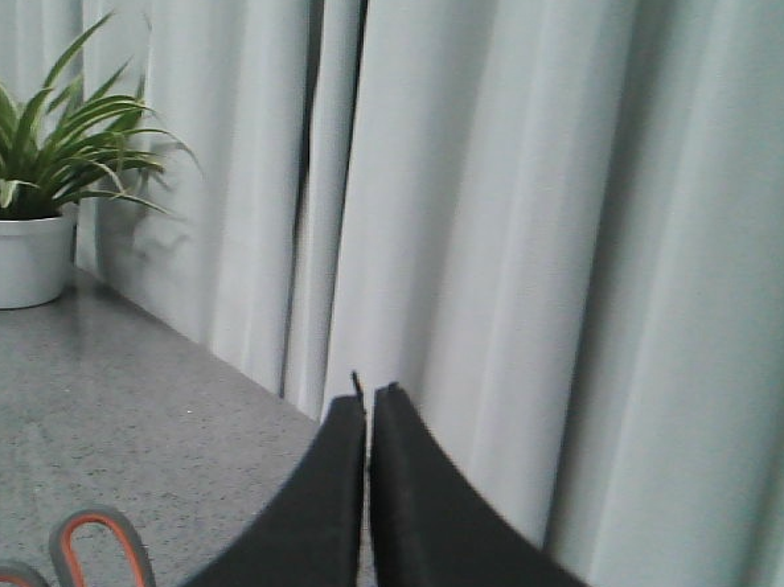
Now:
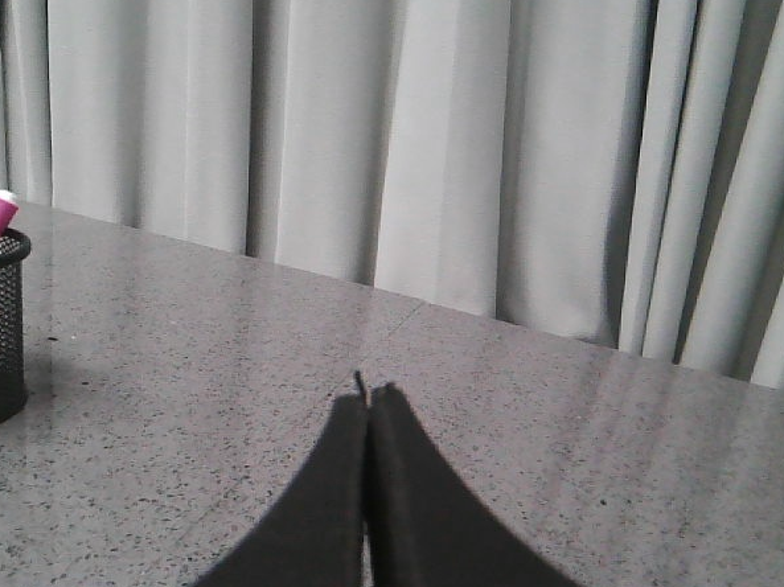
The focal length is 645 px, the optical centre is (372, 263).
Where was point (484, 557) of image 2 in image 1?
on the gripper
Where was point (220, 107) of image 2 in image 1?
[533, 375]
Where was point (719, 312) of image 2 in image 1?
out of view
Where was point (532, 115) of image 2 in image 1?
out of view
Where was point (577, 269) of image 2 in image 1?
out of view
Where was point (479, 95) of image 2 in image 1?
out of view
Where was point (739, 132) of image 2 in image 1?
out of view
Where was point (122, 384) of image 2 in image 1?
out of view
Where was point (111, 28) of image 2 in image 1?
[407, 245]
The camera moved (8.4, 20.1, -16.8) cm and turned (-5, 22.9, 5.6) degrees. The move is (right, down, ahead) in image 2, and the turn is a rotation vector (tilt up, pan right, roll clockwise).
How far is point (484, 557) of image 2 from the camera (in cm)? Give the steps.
Match in image 1: it moves with the camera, so can't triangulate
Depth: about 6.5 cm
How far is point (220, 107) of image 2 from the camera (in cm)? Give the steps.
Match in image 1: (533, 375)
Lens distortion: small
Without the rotation = (533, 375) rotated by (5, -22.9, -5.6) degrees = (278, 312)
Parallax in y = 312 - 107 = 205 px
Pixels from centre = 312 - 263 = 49 px
Depth = (focal length * move down - pixels from centre * move ahead) / parallax = (645 * 20.1 - 49 * (-16.8)) / 205 = (12964.5 - (-823.2)) / 205 = 13787.7 / 205 = 67.3 cm
